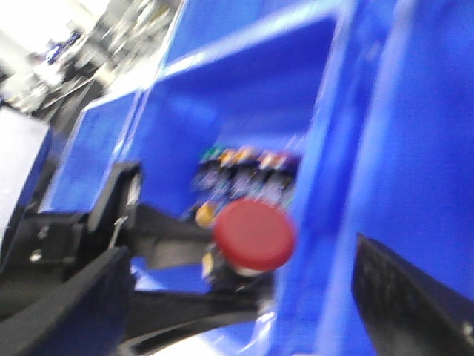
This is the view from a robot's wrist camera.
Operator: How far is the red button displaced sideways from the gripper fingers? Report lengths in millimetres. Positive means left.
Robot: -6
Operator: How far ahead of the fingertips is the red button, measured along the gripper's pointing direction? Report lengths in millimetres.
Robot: 35
